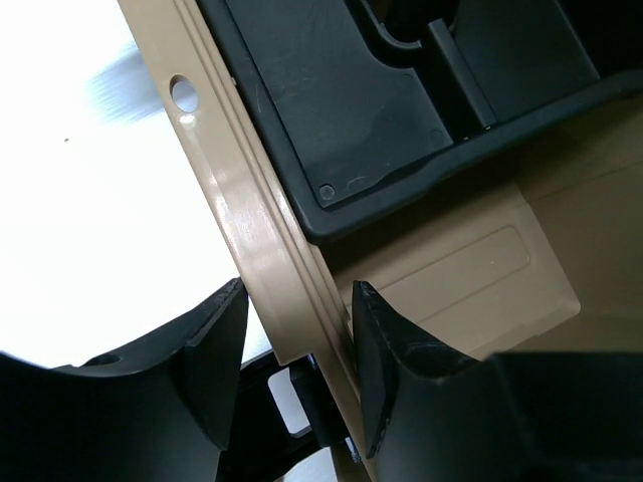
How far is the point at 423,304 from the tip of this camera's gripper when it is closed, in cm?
14.4

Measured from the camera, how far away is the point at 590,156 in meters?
0.242

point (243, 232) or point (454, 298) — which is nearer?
point (243, 232)

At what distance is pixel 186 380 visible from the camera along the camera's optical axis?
82mm

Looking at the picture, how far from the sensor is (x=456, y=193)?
274 millimetres

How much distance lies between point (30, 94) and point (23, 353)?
0.657ft

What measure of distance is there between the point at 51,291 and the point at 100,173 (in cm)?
9.7

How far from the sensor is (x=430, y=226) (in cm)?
27.2

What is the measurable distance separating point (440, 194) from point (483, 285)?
0.070m

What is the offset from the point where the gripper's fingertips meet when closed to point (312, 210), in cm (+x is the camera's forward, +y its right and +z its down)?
(-0.9, 0.5, -2.9)

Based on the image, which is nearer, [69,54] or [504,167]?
[504,167]

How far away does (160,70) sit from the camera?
13.0cm

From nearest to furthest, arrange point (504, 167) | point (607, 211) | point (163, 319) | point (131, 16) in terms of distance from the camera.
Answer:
1. point (131, 16)
2. point (607, 211)
3. point (504, 167)
4. point (163, 319)

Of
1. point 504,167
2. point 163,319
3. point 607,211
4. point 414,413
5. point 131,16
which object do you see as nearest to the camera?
point 414,413

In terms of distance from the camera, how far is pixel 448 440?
52 millimetres

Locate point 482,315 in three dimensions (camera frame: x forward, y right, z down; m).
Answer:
(0.269, 0.116, 0.049)

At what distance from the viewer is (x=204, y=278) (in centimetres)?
30.5

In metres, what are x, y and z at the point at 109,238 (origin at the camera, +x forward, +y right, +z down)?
(0.302, -0.158, -0.005)

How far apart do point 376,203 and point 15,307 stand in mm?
292

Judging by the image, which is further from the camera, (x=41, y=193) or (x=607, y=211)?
(x=41, y=193)

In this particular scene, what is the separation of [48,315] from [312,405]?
24.8 cm

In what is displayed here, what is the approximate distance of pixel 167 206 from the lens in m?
0.308

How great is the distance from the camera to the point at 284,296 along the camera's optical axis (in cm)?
13.6

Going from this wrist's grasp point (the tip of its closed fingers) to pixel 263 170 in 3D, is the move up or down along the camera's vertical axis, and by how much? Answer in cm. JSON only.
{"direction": "up", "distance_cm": 4.3}

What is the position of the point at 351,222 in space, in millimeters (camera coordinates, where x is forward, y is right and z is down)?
(141, 13, -8)

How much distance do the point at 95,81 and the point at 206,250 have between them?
16.3 centimetres

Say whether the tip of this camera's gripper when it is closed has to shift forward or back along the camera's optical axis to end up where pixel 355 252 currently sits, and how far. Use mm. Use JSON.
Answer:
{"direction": "forward", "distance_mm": 118}
